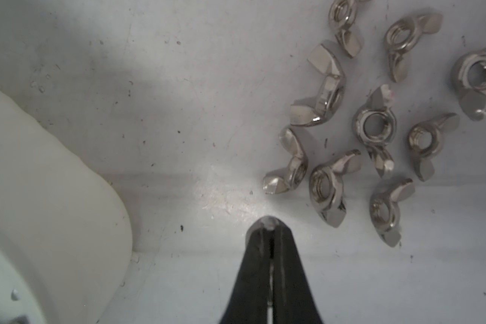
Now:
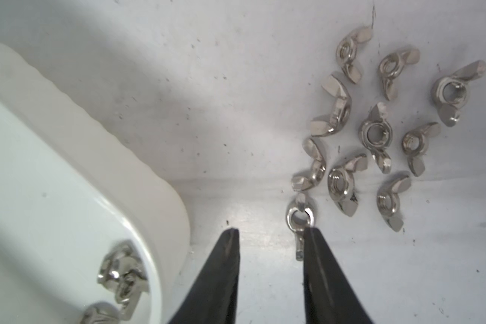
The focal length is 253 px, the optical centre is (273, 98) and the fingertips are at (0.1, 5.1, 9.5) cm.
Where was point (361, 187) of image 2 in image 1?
[352, 192]
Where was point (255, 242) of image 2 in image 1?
[217, 253]
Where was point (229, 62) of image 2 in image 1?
[184, 22]
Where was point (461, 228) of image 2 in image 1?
[471, 244]
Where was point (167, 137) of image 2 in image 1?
[103, 118]
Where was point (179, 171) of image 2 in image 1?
[119, 163]
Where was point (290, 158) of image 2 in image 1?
[262, 152]
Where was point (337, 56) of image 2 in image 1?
[331, 19]
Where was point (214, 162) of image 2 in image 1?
[165, 154]
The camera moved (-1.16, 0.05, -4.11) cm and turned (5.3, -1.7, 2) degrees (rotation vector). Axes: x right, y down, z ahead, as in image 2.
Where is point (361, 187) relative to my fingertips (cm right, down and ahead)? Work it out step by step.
Match in image 1: (352, 192)
Lens distortion: small
Without the rotation = (352, 192) rotated by (-5.3, 1.7, -2) degrees = (367, 218)
Disparity in y = 218 - 187 = 31 px
Pixels from centre = 218 - 98 = 120 px
Depth = (focal length * move down - pixels from centre * move ahead) / disparity = (253 * 0.05 - 120 * (-4.11)) / 31 = (12.65 - (-493.2)) / 31 = 505.85 / 31 = 16.3 cm
Right of the camera ≈ 5.7 cm
Down from the camera ≈ 5.4 cm
Offset = (right, down, depth) - fingertips = (5.7, 5.4, 16.3) - (0.1, 5.1, 9.5) = (5.6, 0.3, 6.8) cm
Between the fingers? no
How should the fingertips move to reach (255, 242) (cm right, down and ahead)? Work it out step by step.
Match in image 1: (217, 253)
Lens distortion: small
Without the rotation = (217, 253) rotated by (-5.3, 1.7, -2) degrees = (228, 288)
Disparity in y = 288 - 242 = 46 px
Pixels from centre = 288 - 98 = 190 px
Depth = (focal length * move down - pixels from centre * move ahead) / disparity = (253 * 0.05 - 190 * (-4.11)) / 46 = (12.65 - (-780.9)) / 46 = 793.55 / 46 = 17.3 cm
Right of the camera ≈ -1.2 cm
Down from the camera ≈ 9.2 cm
Offset = (right, down, depth) - fingertips = (-1.2, 9.2, 17.3) - (0.1, 5.1, 9.5) = (-1.3, 4.1, 7.8) cm
Between the fingers? no
